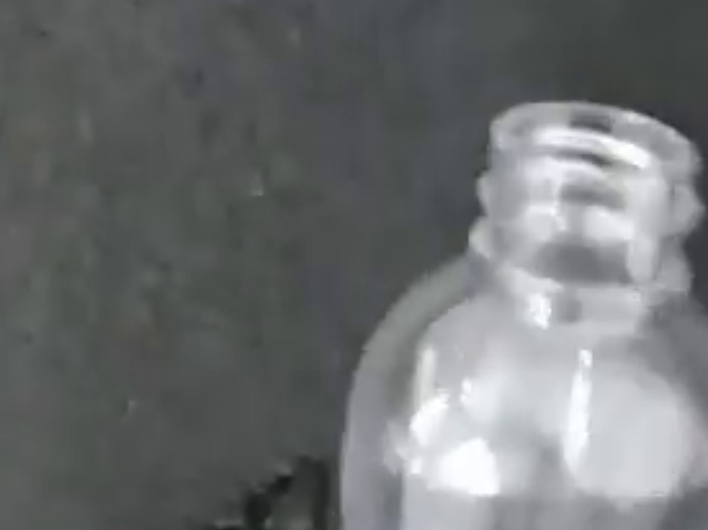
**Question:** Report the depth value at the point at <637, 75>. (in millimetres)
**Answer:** Estimated at 121 mm.

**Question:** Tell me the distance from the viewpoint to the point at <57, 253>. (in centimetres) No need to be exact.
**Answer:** I'd estimate 14 cm.

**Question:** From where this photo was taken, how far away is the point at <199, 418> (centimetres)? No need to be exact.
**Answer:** That's 15 cm.

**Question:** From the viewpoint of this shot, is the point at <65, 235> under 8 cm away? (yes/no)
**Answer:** no

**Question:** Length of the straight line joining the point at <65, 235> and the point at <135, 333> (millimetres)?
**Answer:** About 15 mm apart.

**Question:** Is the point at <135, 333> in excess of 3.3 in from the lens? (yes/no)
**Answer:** yes

